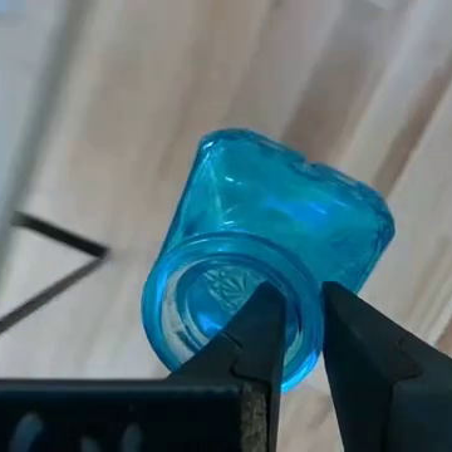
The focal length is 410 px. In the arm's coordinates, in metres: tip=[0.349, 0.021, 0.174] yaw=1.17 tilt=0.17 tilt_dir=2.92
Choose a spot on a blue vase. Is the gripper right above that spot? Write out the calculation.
Blue vase: pixel (280, 224)
Going straight down, the gripper lands at: (307, 300)
Error right in the image ≈ -0.007 m
Error up in the image ≈ 0.020 m
Image right, in the arm's axes = (cos(yaw), sin(yaw)) = (cos(1.17), sin(1.17)) = (0.390, 0.921)
Image up, in the arm's axes = (-sin(yaw), cos(yaw)) = (-0.921, 0.390)
Move = error right × image right + error up × image up = -0.007 × (0.390, 0.921) + 0.020 × (-0.921, 0.390) = (-0.021, 0.001) m
New position = tip + move = (0.349, 0.021) + (-0.021, 0.001) = (0.328, 0.022) m
Length of the move = √((-0.021)² + 0.001²) = 0.021 m
Lined up (within 0.02 m)? 0.021 ≥ 0.02, so no
